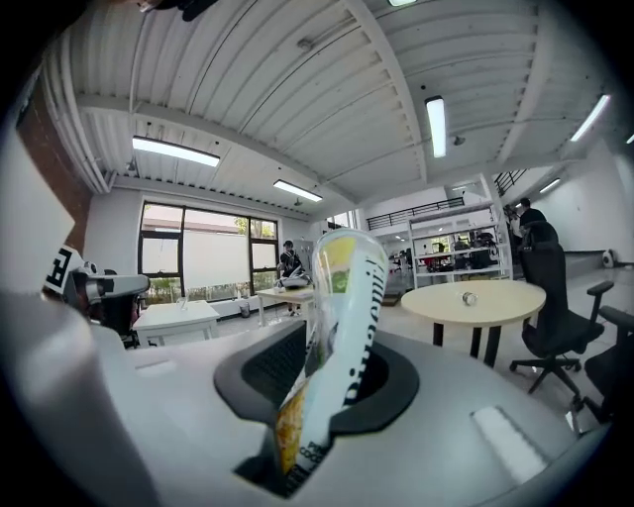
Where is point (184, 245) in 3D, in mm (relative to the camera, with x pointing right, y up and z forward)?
(-2903, 83, 2485)

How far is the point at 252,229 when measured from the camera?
3.817 meters

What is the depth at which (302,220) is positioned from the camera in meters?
4.850

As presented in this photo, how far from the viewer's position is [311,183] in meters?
3.120

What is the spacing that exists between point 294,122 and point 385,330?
121.37 inches

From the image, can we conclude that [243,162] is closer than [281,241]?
Yes

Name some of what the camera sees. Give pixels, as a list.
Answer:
- can (341, 327)

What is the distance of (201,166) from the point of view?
6.309 feet

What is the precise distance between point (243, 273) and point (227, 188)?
2.056 meters

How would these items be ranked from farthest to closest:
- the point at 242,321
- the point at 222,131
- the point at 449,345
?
the point at 242,321
the point at 222,131
the point at 449,345

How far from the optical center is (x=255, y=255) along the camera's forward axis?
12.509ft

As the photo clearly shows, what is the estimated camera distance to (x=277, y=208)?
13.362 ft

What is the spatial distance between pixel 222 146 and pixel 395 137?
8.423 ft

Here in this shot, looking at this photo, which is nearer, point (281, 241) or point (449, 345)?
point (449, 345)

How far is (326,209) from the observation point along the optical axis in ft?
15.203

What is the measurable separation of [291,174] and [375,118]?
1774 mm

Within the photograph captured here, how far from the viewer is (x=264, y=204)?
12.298 ft

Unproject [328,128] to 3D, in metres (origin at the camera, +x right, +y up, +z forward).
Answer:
(0.078, 1.629, 1.686)
